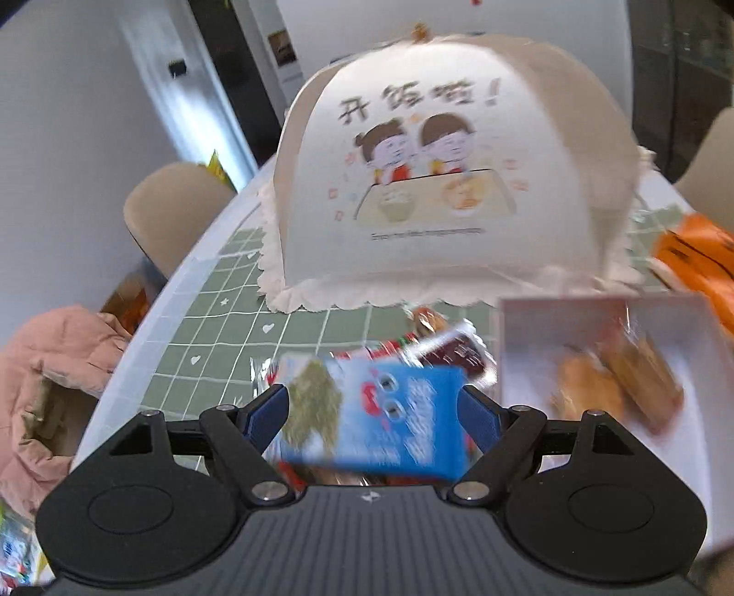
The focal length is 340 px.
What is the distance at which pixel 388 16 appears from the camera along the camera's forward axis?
121.8 cm

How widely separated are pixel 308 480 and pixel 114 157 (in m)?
2.317

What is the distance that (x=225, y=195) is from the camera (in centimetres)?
104.0

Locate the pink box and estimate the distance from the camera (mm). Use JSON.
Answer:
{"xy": [514, 339], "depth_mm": 250}

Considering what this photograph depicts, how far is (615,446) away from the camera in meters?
0.064

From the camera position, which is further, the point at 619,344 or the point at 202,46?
the point at 202,46

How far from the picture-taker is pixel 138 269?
176.0 centimetres

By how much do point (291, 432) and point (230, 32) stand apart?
3988 mm

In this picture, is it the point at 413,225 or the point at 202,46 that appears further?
the point at 202,46

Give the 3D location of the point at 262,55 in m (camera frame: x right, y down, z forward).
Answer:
(-1.235, -2.889, 2.976)

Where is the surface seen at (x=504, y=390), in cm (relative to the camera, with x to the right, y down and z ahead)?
(10.3, 6.3, 24.3)

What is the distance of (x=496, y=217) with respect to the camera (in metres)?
0.296

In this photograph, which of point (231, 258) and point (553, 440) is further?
point (231, 258)

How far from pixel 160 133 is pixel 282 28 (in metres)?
2.218

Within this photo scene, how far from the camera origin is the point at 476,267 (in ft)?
1.026

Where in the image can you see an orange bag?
(697, 262)

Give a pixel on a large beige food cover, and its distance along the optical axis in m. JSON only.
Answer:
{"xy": [441, 174], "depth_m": 0.304}

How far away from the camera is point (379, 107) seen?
30.8cm

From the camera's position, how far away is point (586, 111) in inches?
13.79

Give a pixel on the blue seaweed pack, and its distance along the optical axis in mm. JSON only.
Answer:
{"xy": [376, 413], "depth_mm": 217}

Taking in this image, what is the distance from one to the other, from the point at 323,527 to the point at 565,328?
23.8 cm
